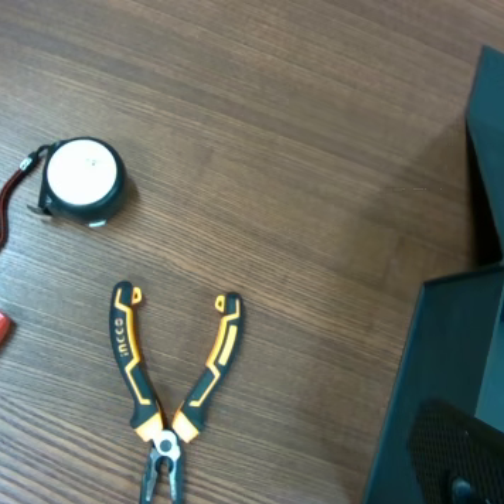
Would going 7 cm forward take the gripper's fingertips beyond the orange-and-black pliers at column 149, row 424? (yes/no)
No.
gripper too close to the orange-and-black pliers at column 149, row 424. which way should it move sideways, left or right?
right
